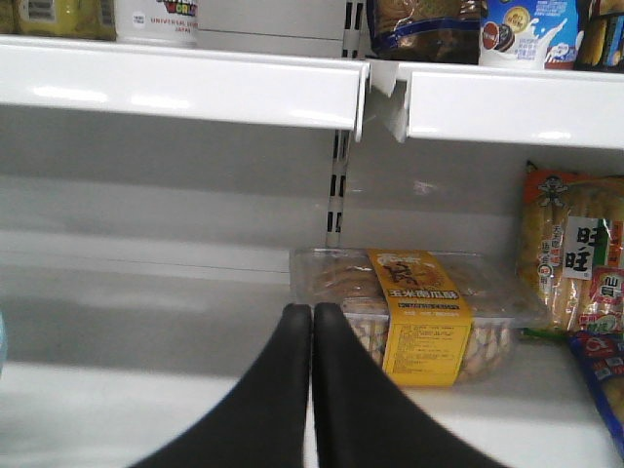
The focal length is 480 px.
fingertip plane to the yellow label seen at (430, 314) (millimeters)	252
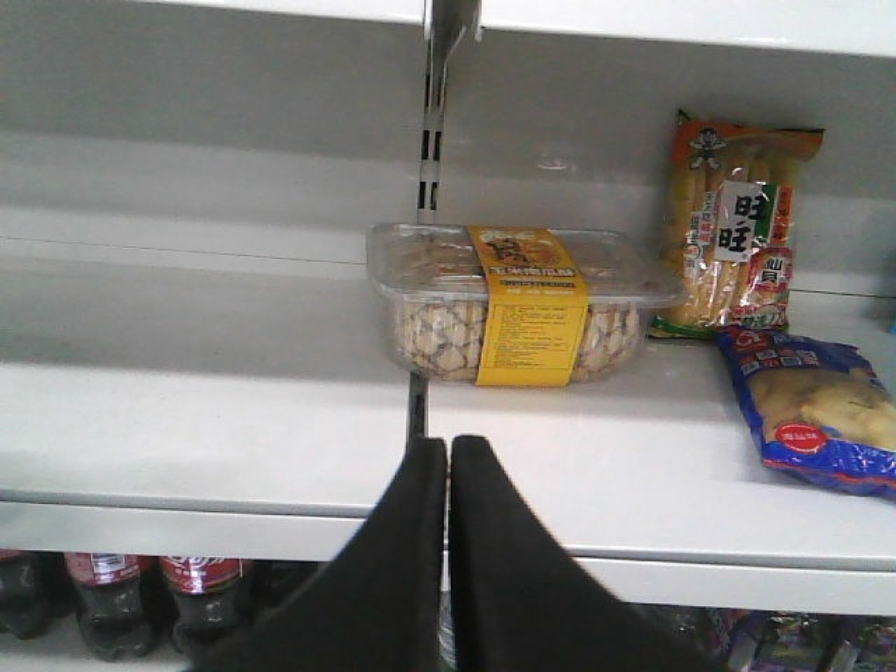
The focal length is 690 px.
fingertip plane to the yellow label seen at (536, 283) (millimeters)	355
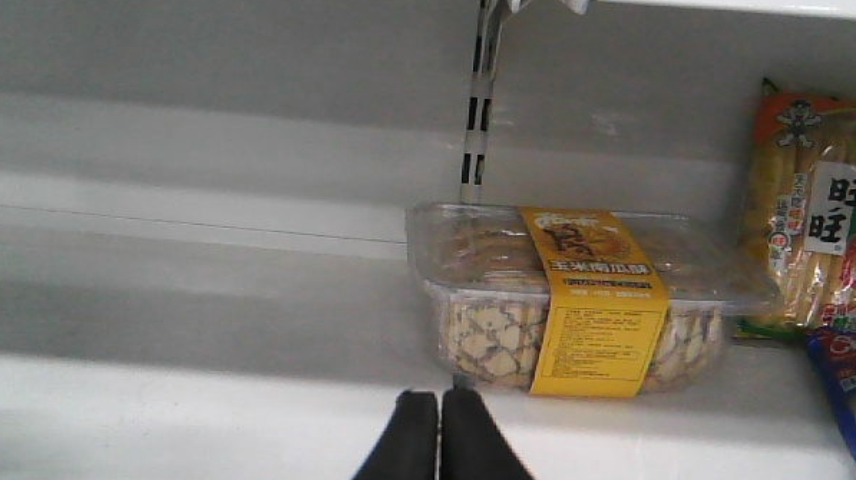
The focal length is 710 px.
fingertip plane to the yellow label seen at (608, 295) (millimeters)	281
